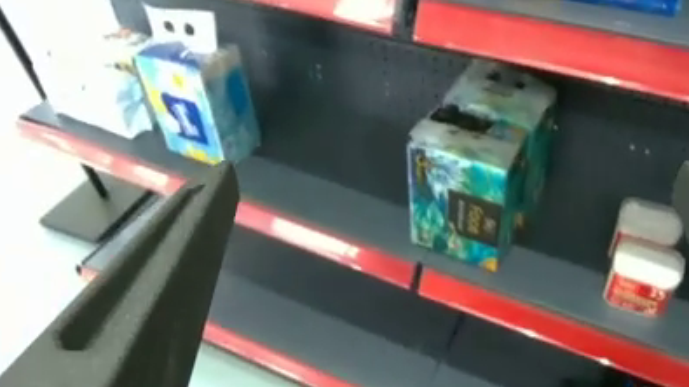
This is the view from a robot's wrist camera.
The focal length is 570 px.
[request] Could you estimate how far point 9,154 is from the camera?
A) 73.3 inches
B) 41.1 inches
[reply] A
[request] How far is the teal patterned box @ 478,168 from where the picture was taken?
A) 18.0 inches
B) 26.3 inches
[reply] B
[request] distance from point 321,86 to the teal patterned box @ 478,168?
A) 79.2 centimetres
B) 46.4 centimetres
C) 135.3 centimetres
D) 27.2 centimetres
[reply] B
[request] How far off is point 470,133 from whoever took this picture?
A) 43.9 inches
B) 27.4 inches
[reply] B
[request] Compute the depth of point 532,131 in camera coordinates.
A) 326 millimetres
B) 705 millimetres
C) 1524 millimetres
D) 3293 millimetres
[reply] B
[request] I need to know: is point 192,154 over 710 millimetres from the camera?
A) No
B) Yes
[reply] B
